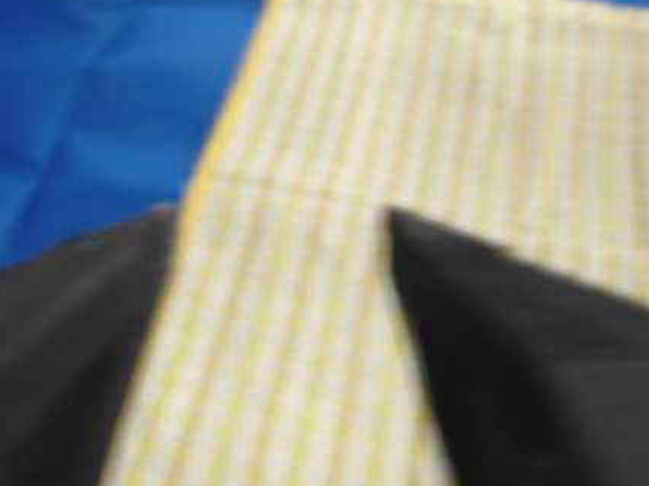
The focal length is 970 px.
Operator: Estimate the camera's range to the spot at pixel (218, 413). I need it in inches.
Robot: It's roughly 13.5in from the lens.
Operator: How long would a straight line from the spot at pixel (218, 413) to the spot at pixel (63, 258) be, in inches?
Robot: Just about 8.5in.
Operator: Identify the one closer to the camera: the spot at pixel (445, 28) or the spot at pixel (35, 204).
Robot: That would be the spot at pixel (35, 204).
